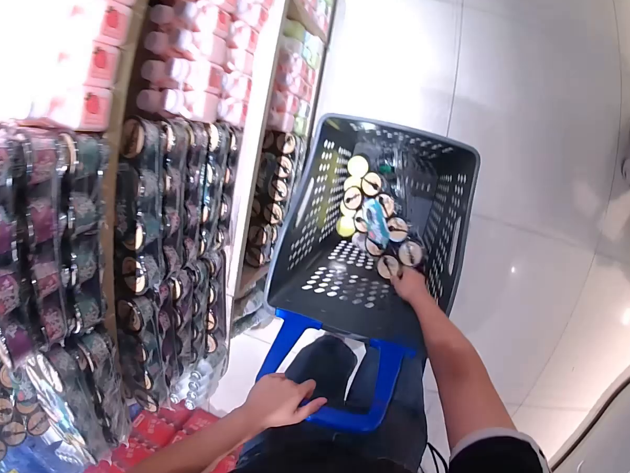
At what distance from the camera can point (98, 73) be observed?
299 millimetres

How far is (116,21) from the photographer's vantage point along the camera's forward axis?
0.283m

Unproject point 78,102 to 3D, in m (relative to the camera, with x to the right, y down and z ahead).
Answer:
(-0.282, -0.158, 0.286)

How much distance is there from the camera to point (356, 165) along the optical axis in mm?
985

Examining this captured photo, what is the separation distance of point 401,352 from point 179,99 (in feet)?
2.066

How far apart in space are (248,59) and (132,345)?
66.1 centimetres

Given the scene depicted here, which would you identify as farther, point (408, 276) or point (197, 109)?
point (408, 276)

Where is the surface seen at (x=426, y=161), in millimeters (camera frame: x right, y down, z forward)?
(380, -248, 1031)

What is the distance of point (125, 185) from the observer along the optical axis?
452mm

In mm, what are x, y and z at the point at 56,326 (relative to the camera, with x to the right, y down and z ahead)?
(-348, 133, 324)

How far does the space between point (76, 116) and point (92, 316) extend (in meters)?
0.289

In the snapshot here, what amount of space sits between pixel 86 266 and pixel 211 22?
488 mm

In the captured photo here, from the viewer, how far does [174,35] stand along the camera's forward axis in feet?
1.489

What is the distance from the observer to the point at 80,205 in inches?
13.23

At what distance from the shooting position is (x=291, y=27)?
790mm

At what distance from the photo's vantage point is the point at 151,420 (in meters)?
1.419

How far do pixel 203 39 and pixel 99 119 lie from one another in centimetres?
29.5

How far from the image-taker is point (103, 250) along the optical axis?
0.397m

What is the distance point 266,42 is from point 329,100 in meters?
0.514

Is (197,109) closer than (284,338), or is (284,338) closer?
(197,109)
